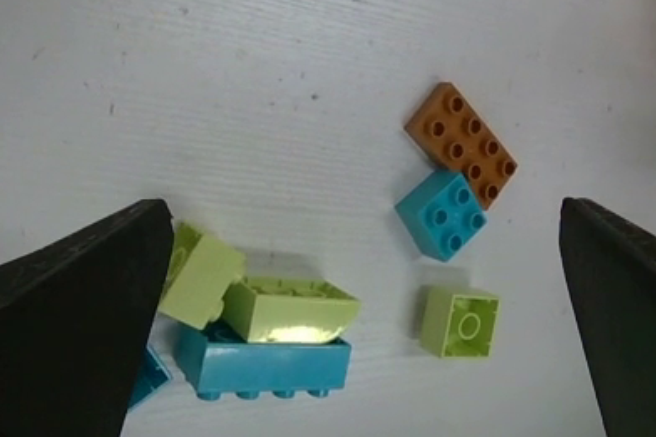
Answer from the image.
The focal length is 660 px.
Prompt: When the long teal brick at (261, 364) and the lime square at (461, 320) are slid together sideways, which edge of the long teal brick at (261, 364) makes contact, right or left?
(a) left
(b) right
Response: b

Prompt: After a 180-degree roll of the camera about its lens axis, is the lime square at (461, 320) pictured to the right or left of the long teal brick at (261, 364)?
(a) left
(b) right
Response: a

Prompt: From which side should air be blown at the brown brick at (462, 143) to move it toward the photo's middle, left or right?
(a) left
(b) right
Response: b

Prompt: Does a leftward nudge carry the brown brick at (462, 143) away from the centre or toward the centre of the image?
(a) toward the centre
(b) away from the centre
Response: a

